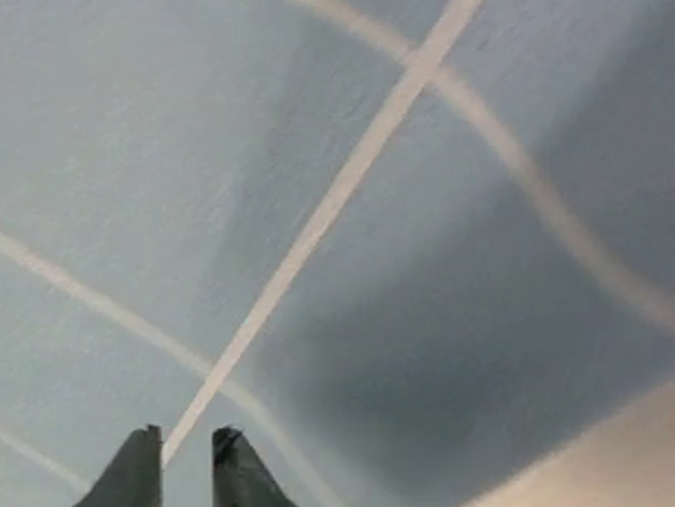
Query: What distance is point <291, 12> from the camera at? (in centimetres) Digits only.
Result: 11
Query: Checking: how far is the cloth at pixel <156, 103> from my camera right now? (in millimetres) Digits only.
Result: 125
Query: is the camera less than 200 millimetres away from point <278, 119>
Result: Yes
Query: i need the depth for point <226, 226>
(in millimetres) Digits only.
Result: 136
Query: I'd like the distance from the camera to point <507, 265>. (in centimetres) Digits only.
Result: 12
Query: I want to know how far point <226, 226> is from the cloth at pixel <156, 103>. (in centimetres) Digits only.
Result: 2
